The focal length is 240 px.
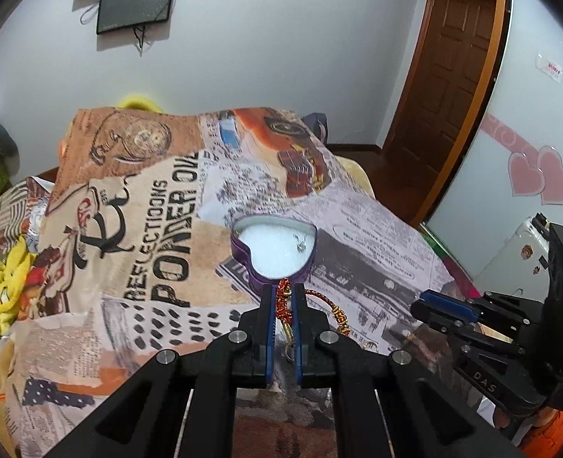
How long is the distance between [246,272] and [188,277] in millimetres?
66

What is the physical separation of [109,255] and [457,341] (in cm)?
33.1

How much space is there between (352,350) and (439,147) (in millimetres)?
2004

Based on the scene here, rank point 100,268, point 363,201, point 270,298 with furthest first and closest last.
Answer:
1. point 363,201
2. point 100,268
3. point 270,298

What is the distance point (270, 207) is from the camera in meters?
0.353

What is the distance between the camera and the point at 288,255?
257 mm

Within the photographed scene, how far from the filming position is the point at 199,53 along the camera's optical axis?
97.0cm

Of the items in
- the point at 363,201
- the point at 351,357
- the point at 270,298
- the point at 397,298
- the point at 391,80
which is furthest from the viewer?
the point at 391,80

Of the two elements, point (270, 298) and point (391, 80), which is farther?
point (391, 80)

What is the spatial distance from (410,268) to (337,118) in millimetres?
1748

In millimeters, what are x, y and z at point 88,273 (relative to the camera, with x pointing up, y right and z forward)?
(-48, -211, 187)

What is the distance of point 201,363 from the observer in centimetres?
6.3

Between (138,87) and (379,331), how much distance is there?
145.3 cm

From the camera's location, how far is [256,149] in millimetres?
572

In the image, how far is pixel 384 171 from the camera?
1.897 metres

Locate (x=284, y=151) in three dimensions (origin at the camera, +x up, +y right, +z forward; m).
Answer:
(0.200, 0.009, 0.584)

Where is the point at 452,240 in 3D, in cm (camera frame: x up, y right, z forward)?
(-5.9, 94.6, 104.8)

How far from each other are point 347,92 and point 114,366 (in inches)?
77.32

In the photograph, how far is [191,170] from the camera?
355 millimetres

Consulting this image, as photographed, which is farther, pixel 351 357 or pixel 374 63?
pixel 374 63

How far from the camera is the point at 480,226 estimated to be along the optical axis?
86.3cm

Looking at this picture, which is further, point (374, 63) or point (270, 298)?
point (374, 63)

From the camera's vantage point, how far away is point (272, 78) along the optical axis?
127.3 cm
